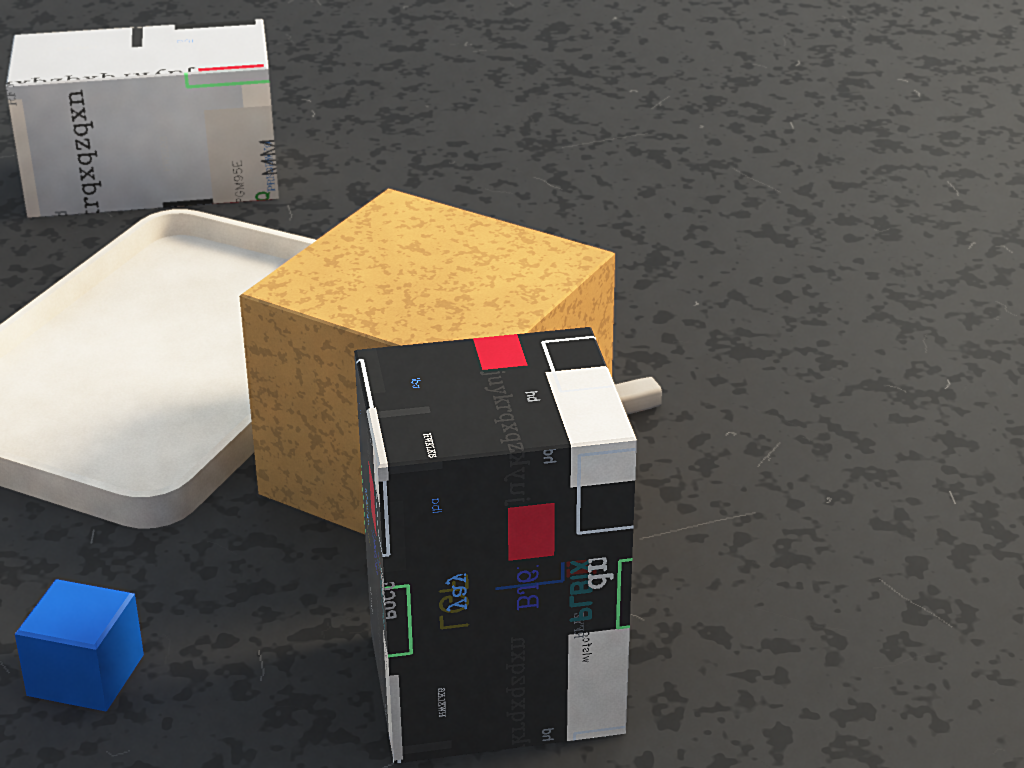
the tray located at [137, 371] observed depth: 81.3 cm
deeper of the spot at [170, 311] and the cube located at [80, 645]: the spot at [170, 311]
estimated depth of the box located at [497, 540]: 57.9 cm
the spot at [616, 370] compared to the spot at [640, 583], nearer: the spot at [640, 583]
